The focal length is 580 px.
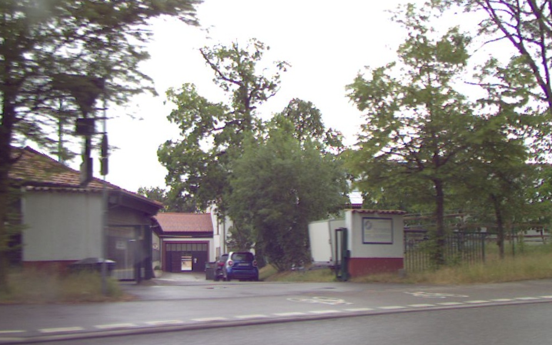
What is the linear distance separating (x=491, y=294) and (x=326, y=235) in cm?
1085

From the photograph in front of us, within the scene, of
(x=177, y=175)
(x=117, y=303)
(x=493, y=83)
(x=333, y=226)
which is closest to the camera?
(x=117, y=303)

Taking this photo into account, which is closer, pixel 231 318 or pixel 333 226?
pixel 231 318

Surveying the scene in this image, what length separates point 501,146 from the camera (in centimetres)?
1787

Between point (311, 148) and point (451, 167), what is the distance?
34.5ft

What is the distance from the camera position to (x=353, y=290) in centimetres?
1213

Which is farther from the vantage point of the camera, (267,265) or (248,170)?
(267,265)

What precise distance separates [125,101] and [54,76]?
3718 mm

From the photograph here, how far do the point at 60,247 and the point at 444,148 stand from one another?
12.3m

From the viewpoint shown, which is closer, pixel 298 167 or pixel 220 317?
pixel 220 317

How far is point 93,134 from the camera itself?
11.4 m

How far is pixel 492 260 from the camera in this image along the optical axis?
58.5 feet

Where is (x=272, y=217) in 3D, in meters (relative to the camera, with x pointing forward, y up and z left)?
(27.42, -2.07, 0.20)

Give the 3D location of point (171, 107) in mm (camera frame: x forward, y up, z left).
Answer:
(37869, 4059, 6886)

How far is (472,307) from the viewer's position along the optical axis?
970 centimetres

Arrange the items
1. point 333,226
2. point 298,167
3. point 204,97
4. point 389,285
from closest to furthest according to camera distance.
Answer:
point 389,285 < point 333,226 < point 298,167 < point 204,97

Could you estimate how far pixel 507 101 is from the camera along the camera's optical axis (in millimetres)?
16893

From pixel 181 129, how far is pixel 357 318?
35.8 m

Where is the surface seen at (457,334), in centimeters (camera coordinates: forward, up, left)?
(736, -195, -224)

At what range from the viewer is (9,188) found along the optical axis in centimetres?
1012

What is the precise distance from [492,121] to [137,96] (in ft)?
30.1

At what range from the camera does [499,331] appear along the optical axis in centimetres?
764

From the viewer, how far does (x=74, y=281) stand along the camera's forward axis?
407 inches
